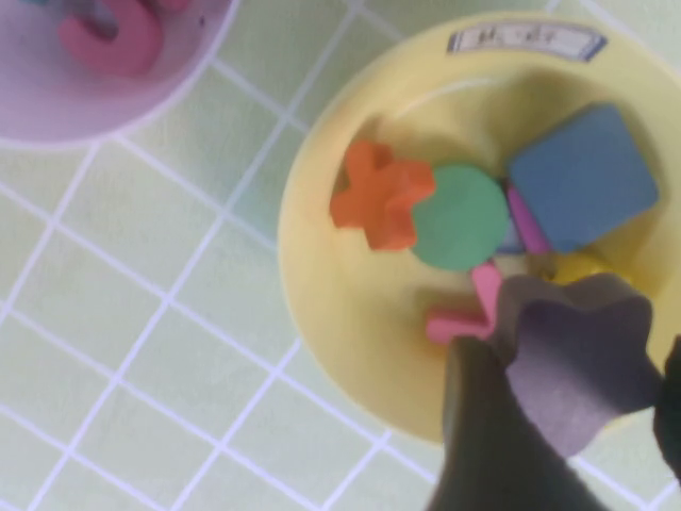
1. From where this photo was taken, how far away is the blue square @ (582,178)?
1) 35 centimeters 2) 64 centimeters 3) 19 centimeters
3
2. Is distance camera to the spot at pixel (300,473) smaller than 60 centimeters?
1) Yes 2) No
1
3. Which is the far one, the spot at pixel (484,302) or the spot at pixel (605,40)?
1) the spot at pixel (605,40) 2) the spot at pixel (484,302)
2
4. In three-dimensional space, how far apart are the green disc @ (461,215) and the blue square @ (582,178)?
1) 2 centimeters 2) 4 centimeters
2
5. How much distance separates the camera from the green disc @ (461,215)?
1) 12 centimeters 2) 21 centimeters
2
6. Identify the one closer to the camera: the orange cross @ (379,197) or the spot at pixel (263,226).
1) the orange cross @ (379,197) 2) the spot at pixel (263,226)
1
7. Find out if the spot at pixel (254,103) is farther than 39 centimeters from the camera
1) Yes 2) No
2
